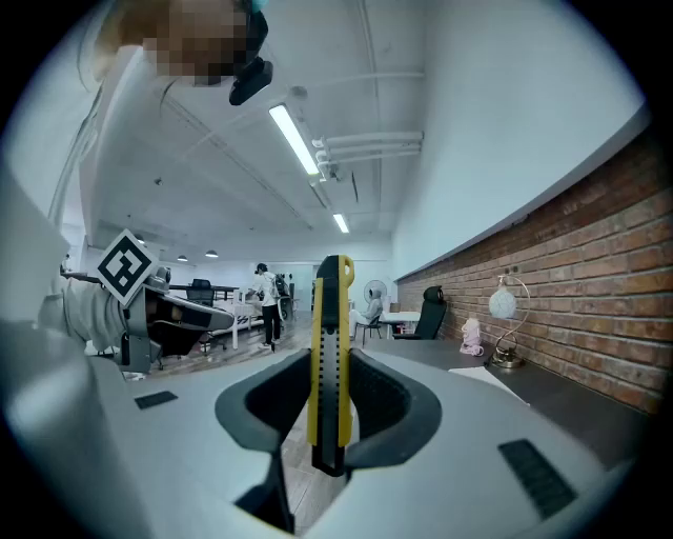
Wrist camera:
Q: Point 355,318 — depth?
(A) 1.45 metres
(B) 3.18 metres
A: (B)
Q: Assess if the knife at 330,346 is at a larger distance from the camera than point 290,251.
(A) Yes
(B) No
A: (B)
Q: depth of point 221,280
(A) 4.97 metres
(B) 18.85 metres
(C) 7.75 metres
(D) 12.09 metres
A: (A)
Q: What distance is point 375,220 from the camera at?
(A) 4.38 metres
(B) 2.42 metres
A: (A)
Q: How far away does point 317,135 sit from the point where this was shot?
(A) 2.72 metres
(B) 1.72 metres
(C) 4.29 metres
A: (B)
